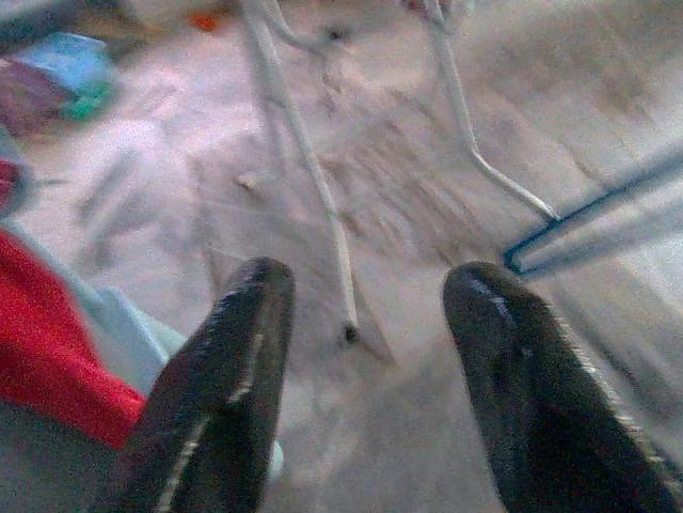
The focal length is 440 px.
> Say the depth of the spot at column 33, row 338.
30 cm
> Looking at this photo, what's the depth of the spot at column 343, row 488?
67 cm
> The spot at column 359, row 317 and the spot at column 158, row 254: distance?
56 cm
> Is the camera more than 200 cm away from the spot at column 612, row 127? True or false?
False
